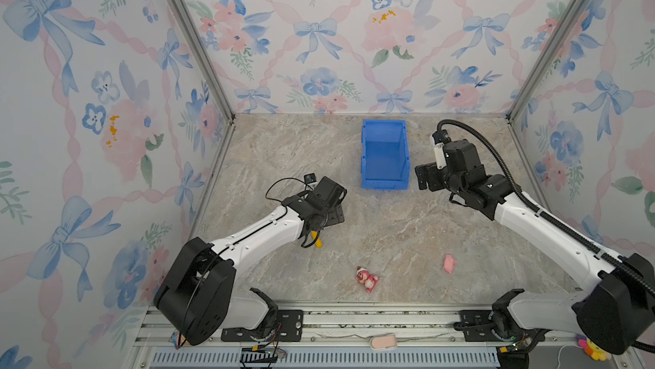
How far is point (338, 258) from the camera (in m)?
0.864
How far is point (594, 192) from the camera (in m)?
0.836
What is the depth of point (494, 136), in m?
1.164
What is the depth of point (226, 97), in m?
1.189
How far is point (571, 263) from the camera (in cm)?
45.6
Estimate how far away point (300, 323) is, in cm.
75.7
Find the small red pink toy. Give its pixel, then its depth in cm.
(369, 281), 79.5 cm
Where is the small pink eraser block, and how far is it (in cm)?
(449, 262), 83.7 cm
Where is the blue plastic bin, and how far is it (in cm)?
(379, 138), 111.2 cm
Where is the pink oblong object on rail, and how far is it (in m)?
(383, 342), 0.713 m
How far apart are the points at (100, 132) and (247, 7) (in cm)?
53.9
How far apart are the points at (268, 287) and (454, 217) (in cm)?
59.6
